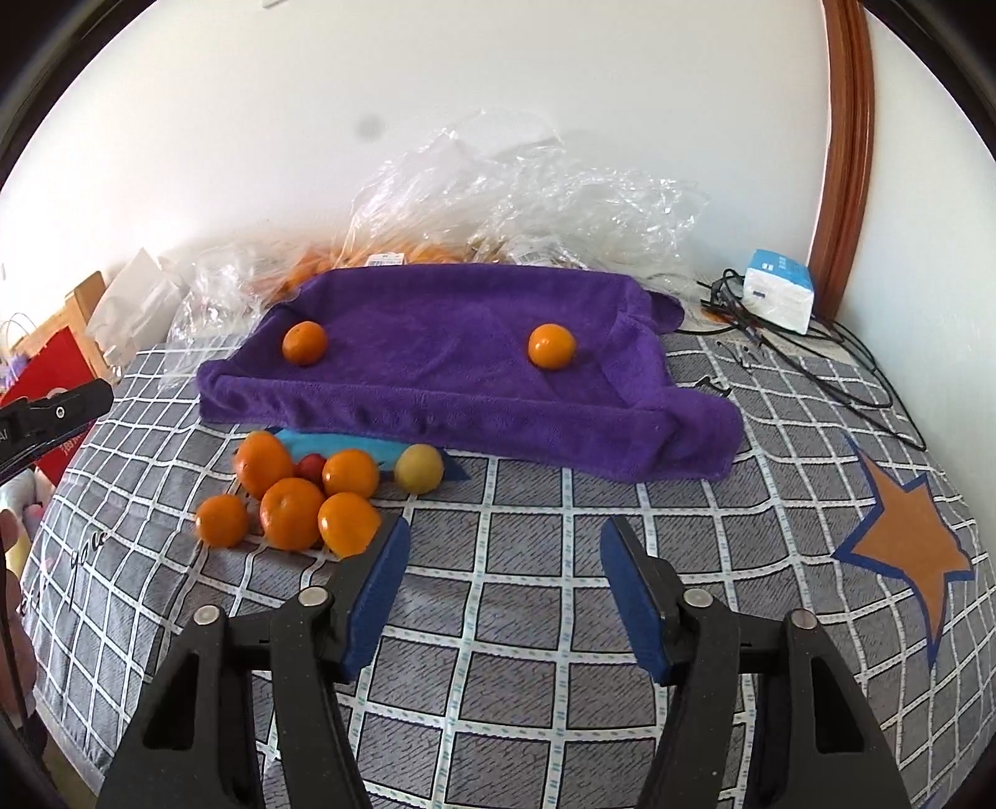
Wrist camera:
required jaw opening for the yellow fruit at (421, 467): 2.8 cm
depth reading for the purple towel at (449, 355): 29.6 cm
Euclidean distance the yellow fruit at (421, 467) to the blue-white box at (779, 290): 41.5 cm
